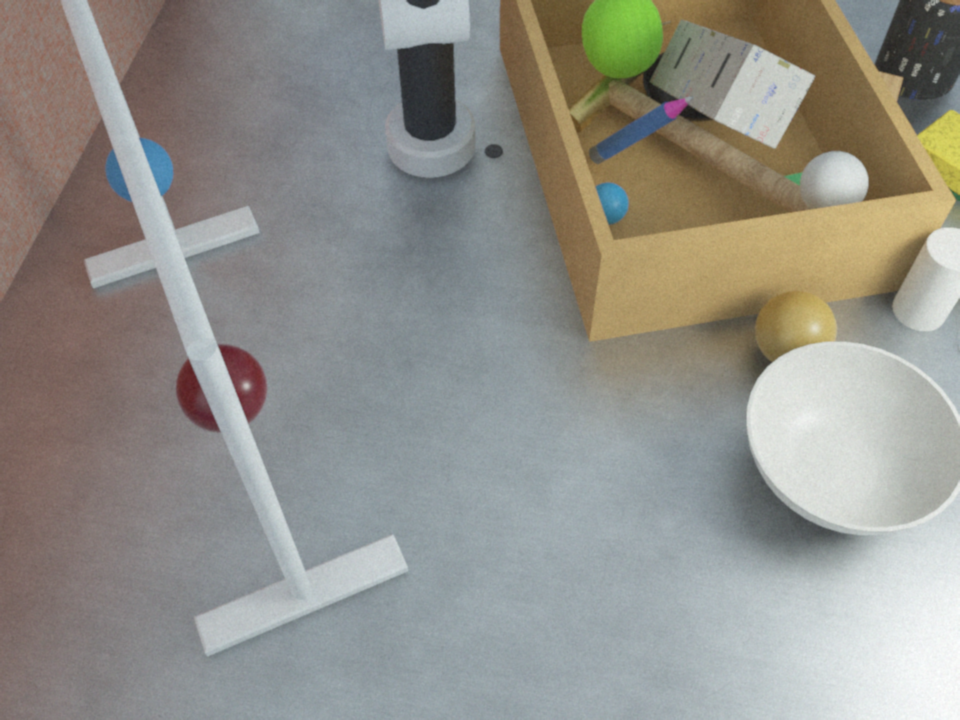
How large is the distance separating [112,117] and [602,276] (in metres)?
0.406

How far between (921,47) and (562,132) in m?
0.409

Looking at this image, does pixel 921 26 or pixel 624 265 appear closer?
pixel 624 265

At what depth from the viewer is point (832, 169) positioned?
87.9 cm

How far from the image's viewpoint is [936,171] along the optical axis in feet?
2.832

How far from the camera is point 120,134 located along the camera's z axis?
57.7cm

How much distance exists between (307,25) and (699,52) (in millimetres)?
454

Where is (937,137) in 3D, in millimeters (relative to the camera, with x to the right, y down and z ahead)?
(446, -217, 1003)

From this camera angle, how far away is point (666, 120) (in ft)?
3.121

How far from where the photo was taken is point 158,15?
1168 mm

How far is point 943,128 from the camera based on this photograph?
1.010 metres

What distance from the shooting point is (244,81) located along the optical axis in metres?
1.106

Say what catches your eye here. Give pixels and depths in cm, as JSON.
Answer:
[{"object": "hammer", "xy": [687, 140], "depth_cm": 99.6}, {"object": "box", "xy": [732, 81], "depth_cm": 86.9}]

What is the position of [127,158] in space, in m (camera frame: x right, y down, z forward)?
(-0.194, -0.111, 0.567)

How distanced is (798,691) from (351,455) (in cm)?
38.9

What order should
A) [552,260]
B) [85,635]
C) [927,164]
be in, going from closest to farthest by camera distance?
[85,635] < [927,164] < [552,260]

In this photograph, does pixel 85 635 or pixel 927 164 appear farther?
pixel 927 164

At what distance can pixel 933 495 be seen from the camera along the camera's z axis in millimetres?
790
